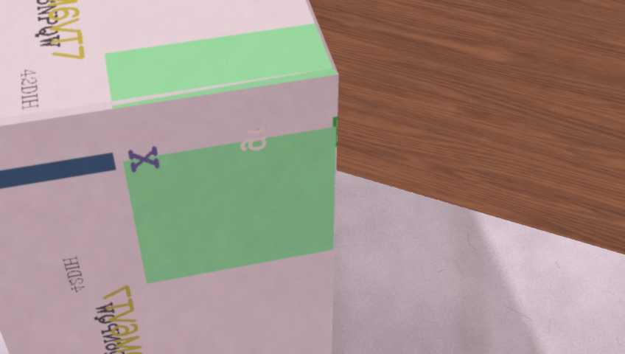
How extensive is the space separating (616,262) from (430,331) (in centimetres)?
8.1

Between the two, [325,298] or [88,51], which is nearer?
[88,51]

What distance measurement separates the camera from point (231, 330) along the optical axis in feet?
0.62

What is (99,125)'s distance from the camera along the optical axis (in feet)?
0.48

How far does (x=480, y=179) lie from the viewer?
1.46 m

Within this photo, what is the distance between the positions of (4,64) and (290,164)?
48 millimetres

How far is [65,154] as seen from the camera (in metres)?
0.15

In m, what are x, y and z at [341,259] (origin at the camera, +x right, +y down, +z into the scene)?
(0.011, 0.032, 0.373)

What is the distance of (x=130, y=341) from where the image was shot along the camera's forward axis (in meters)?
0.18

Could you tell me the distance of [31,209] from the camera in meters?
0.15

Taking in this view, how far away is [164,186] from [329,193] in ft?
0.10

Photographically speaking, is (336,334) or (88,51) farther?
(336,334)

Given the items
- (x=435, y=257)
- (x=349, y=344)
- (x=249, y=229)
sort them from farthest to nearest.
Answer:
(x=435, y=257) → (x=349, y=344) → (x=249, y=229)

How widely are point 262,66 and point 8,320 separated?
0.07 metres

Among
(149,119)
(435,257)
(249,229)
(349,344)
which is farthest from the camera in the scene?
(435,257)

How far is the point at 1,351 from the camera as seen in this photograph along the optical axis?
13.52 inches

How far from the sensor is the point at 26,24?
0.16 m

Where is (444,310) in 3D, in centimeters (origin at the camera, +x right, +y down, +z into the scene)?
(4.8, 4.9, 35.6)

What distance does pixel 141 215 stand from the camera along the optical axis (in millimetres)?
161

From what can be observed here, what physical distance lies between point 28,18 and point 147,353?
68mm

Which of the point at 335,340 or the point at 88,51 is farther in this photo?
the point at 335,340

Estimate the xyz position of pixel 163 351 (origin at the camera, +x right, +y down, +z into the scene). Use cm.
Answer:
(-2.9, 3.4, 18.8)
